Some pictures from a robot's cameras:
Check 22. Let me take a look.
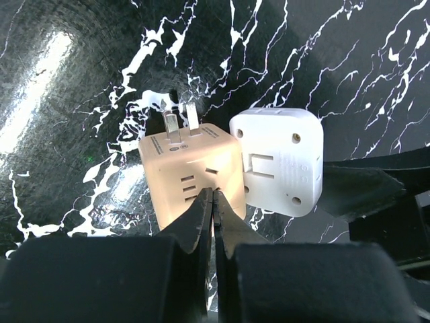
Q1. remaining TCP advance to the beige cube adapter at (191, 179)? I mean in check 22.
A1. 0.7 centimetres

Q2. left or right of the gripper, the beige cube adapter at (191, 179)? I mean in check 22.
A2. left

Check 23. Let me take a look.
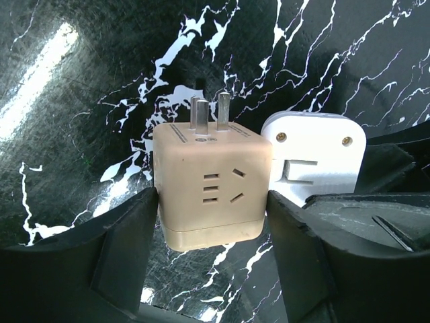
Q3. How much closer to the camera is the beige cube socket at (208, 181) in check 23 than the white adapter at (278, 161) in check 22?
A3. 3.0 centimetres

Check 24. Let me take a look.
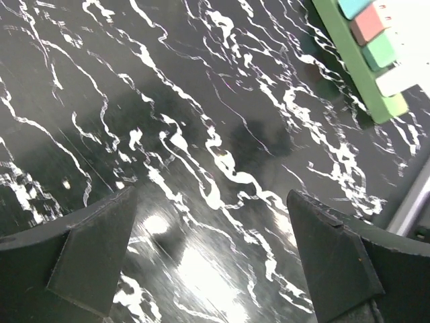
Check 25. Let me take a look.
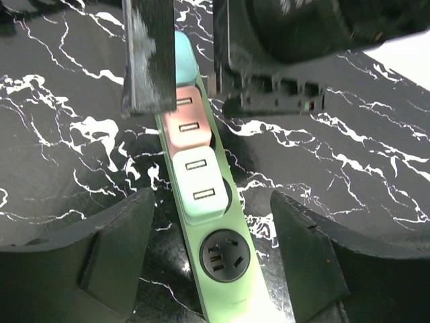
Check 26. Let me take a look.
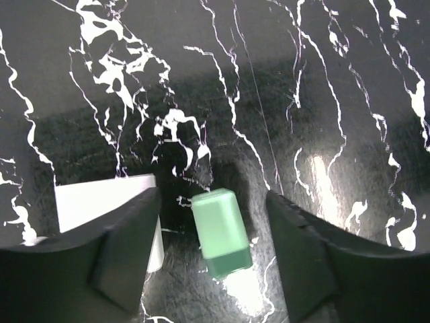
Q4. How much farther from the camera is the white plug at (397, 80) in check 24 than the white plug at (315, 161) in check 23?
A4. 20.9 centimetres

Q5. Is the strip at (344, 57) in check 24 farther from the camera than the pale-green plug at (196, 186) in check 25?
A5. yes

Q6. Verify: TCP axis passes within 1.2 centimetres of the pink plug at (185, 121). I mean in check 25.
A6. no

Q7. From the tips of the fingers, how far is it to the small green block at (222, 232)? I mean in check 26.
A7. 2.0 centimetres

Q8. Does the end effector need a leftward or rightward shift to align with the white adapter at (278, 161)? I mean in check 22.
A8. right

